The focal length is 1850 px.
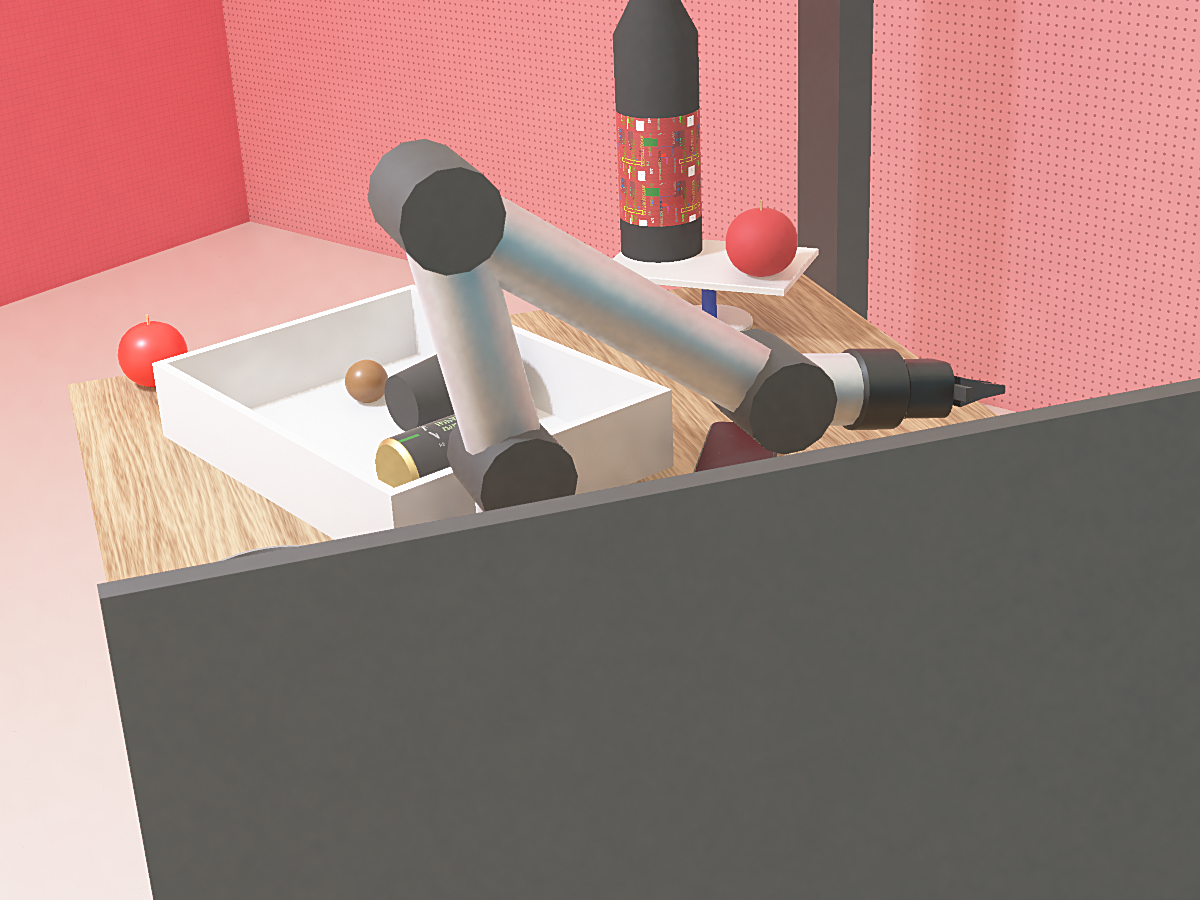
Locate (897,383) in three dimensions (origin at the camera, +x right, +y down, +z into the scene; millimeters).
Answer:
(243, -54, 1510)

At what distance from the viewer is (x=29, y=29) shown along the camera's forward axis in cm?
483.3

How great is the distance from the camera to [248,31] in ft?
17.274

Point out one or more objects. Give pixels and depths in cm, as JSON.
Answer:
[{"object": "ball", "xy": [366, 381], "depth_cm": 179.4}]

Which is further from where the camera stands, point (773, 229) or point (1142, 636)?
point (773, 229)

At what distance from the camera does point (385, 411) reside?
179.9 cm

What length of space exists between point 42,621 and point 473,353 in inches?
89.44

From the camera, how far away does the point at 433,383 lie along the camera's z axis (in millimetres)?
1703

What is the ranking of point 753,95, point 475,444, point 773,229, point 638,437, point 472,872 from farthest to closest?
1. point 753,95
2. point 773,229
3. point 638,437
4. point 475,444
5. point 472,872

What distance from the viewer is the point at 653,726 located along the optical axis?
1288 millimetres

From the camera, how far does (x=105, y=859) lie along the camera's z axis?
8.954 ft

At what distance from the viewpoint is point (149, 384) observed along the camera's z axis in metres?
1.872

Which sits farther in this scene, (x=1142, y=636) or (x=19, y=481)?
(x=19, y=481)

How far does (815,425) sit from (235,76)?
4.216m

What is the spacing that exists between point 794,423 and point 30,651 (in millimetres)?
2192

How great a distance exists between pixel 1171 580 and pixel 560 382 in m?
0.610

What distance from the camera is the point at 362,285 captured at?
499.7cm

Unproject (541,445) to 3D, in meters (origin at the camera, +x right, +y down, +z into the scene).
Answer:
(-0.044, -0.003, 1.387)
